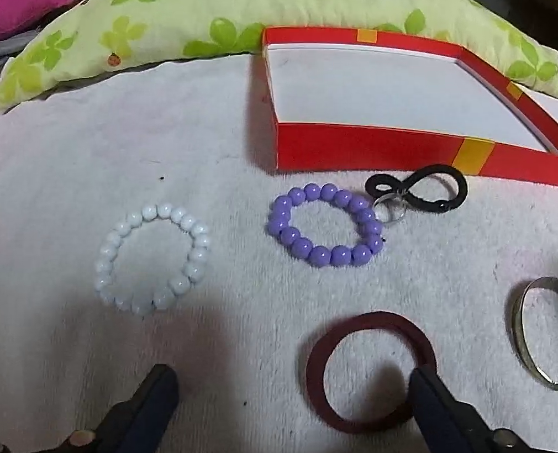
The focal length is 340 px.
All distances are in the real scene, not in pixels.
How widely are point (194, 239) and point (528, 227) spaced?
0.653ft

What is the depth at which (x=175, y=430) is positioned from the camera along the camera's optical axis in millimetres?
104

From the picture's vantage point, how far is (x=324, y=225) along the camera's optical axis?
172 mm

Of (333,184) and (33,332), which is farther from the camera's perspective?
(333,184)

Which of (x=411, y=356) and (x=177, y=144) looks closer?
(x=411, y=356)

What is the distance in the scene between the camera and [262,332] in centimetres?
13.1

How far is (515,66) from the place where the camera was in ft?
1.24

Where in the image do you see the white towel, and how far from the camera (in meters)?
[14, 342], 0.125 meters

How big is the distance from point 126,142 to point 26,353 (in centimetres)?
17.0

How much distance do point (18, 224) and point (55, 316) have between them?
0.09m

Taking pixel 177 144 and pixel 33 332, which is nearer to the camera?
pixel 33 332

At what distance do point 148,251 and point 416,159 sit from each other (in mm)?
163

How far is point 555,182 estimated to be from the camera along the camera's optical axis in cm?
20.6

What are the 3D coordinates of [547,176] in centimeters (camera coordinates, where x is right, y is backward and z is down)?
(20.7, -20.3, -4.9)

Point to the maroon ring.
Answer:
[370, 372]

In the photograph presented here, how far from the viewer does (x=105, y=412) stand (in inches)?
4.16

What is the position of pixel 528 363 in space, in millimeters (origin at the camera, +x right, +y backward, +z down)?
(113, -112, 57)

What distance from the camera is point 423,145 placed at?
0.19 meters

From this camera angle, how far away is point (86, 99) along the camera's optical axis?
32.2 cm
